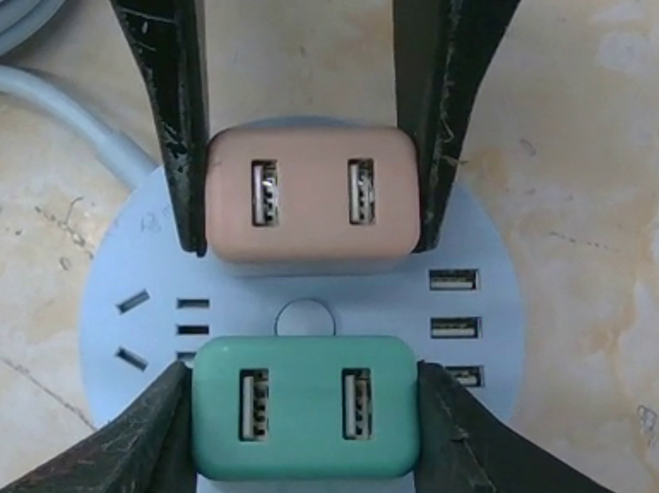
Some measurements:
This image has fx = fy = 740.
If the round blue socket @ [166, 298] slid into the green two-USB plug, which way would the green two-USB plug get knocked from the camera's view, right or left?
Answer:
right
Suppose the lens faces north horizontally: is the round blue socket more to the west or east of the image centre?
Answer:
west
